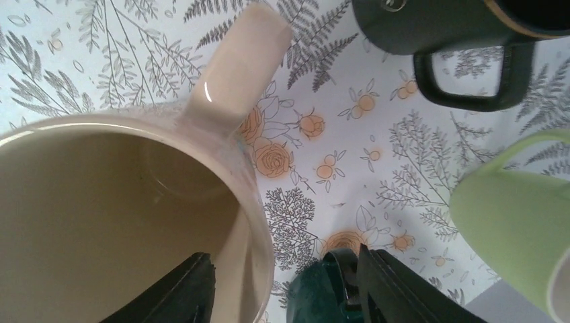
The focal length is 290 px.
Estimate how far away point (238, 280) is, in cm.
11.9
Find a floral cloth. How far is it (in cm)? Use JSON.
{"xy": [363, 153], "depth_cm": 23.0}
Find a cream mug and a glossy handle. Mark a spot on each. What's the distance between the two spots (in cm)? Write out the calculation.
Cream mug: at (129, 194), depth ≈ 17.2 cm
Glossy handle: at (246, 60), depth ≈ 8.4 cm
Gap across the image ≈ 9.6 cm
Depth gap = 17.2 - 8.4 = 8.8 cm
Straight-line distance = √(gap across the image² + depth gap²) = √(9.6² + 8.8²) = 13.0 cm
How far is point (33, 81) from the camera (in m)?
0.186
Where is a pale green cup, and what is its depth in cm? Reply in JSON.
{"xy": [509, 204], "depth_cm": 19.3}
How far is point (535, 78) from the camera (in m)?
0.229
